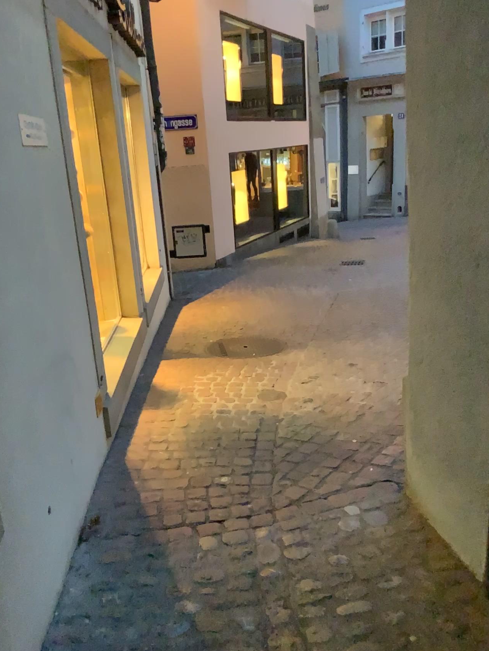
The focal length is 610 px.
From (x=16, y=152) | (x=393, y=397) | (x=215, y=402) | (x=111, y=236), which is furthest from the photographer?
(x=111, y=236)

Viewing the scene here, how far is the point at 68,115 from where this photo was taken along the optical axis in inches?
137

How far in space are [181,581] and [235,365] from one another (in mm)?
2606

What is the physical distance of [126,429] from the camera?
140 inches

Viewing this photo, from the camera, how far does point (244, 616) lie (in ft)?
6.43

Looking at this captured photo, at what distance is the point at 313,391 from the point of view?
13.1 feet

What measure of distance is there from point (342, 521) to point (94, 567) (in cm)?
98

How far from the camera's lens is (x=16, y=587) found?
1.63 m

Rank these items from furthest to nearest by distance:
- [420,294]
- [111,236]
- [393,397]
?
[111,236], [393,397], [420,294]

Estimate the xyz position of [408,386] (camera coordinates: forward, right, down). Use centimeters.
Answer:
(248, 66, 25)

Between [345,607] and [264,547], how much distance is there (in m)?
0.45

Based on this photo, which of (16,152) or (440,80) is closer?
(440,80)

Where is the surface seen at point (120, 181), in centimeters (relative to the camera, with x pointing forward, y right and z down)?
(470, -96, -111)

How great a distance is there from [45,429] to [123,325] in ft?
8.71

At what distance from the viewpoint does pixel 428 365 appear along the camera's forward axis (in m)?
2.25

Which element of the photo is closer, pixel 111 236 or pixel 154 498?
pixel 154 498

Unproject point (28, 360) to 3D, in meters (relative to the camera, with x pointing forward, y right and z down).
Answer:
(1.96, -0.70, 0.11)

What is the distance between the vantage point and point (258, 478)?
2909 mm

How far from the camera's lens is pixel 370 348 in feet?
15.6

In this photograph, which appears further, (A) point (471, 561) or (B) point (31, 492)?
(A) point (471, 561)

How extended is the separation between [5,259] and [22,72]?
0.82m

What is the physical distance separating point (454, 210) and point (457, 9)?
57 centimetres

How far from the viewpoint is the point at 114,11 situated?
4678 millimetres
